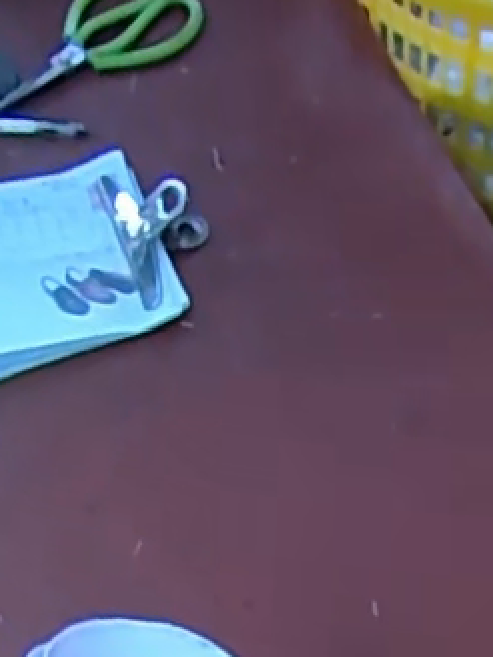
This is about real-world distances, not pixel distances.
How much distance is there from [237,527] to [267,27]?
0.468 meters

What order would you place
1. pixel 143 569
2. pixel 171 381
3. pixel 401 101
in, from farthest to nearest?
pixel 401 101, pixel 171 381, pixel 143 569

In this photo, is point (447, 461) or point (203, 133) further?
point (203, 133)

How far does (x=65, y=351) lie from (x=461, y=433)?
256 mm

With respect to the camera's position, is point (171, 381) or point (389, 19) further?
point (389, 19)

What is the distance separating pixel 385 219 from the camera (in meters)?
0.805

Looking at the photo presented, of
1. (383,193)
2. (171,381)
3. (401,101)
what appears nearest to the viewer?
(171,381)

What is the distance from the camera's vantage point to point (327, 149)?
0.853m

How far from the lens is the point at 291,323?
0.756 metres

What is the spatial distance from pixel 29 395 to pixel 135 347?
0.076m

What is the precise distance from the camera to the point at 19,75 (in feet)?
2.980

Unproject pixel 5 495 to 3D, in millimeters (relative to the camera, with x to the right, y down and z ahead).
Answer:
(-145, 101, 669)

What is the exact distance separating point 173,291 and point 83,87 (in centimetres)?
22.7

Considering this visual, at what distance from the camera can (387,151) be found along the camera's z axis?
0.850 meters

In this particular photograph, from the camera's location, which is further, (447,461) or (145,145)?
(145,145)

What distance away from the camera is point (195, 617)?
629 mm

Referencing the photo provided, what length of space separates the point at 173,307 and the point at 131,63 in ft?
0.839

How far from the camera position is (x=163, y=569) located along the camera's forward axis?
2.112 feet

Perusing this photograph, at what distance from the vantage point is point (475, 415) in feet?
2.300

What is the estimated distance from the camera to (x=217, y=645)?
24.30 inches

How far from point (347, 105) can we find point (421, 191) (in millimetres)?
110

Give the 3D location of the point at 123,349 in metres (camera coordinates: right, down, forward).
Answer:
(-0.080, 0.014, 0.735)

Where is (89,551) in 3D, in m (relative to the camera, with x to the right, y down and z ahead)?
(-0.092, 0.131, 0.651)
